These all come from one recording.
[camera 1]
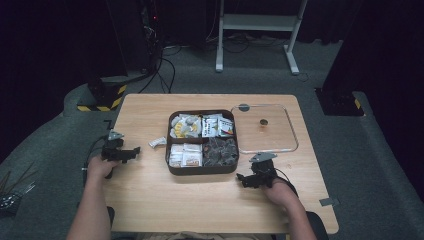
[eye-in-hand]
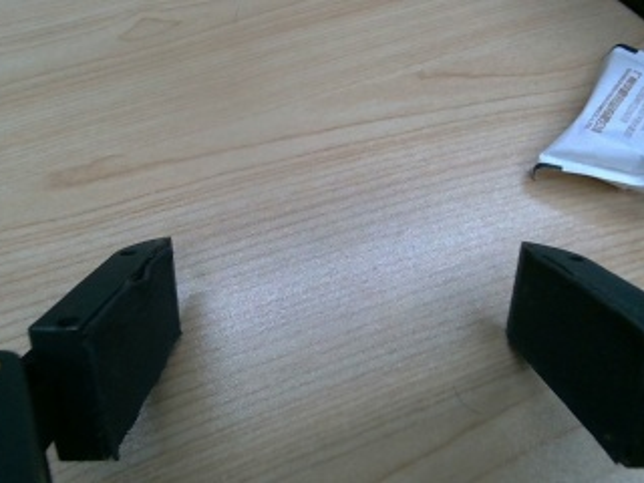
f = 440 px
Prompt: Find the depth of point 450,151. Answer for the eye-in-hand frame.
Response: ~12.7 cm.

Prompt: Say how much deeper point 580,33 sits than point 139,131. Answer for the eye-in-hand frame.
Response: ~2.9 cm.

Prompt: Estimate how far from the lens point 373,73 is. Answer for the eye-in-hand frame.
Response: ~14.2 cm.

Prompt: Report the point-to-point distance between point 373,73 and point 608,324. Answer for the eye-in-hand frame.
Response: ~10.4 cm.

